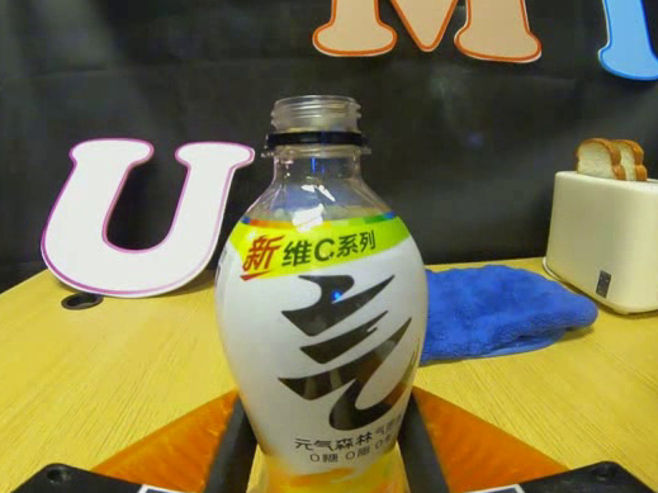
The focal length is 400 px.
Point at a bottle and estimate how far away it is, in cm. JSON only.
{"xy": [322, 275], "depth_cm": 8.8}
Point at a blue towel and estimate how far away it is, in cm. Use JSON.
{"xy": [502, 309], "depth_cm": 34.9}
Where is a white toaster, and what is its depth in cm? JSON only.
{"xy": [620, 250], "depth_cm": 35.4}
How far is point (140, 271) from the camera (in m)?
0.491
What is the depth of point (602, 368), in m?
0.261
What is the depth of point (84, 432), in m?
0.203
